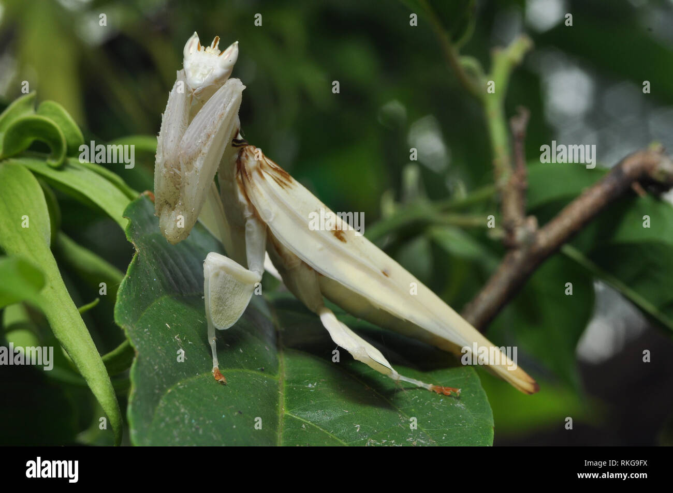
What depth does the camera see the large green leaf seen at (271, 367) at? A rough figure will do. about 9 cm
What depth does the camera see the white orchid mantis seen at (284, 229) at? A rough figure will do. about 10 cm
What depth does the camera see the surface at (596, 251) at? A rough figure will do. about 13 cm
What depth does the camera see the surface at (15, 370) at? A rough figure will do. about 10 cm
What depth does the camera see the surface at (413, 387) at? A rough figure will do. about 10 cm
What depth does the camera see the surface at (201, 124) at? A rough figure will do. about 9 cm
